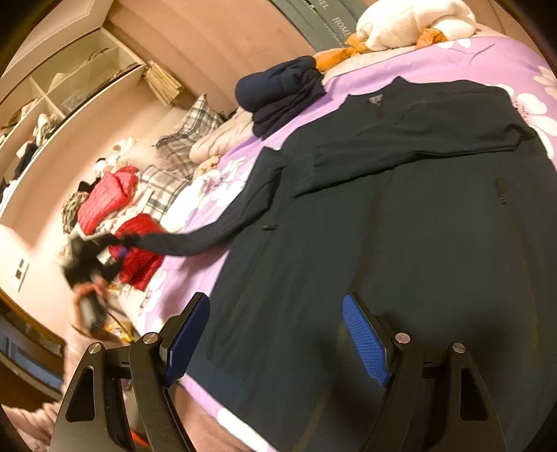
Q1. Depth estimate for the spot at pixel (334, 384), please.
A1. Approximately 13.7 cm

Q2. What depth does the camera see the spot at pixel (253, 131) at?
A2. Approximately 71.5 cm

Q3. Do you think the spot at pixel (290, 56) or the spot at pixel (193, 274) is closer to the camera?
A3. The spot at pixel (193, 274)

Q4. Let me know the depth of the spot at pixel (297, 204).
A4. Approximately 31.4 cm

Q5. Looking at this photo, what's the depth of the spot at pixel (340, 246)?
A5. Approximately 21.8 cm

Q6. What's the distance to the spot at pixel (363, 160) from the camera position?
A6. Approximately 26.8 cm

Q7. Quick check: how far is the spot at pixel (253, 131) from the spot at pixel (290, 56)?
A7. Approximately 82.9 cm

Q8. how far apart the spot at pixel (297, 204) and the spot at pixel (334, 384)
A8. Approximately 24.3 cm

